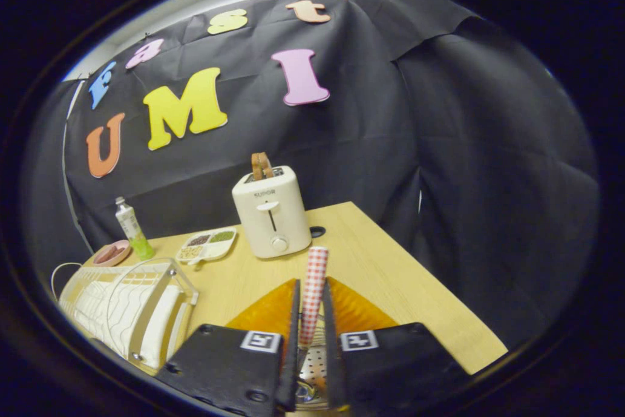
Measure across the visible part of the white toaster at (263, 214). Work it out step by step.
Real size: about 11.4 cm
Edge pixels: (241, 221), (303, 204)
Size in pixels = sqrt((303 - 241)^2 + (221 - 204)^2) = 64 px
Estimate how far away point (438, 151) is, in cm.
54.9
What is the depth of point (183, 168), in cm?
54.4
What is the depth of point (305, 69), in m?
0.51
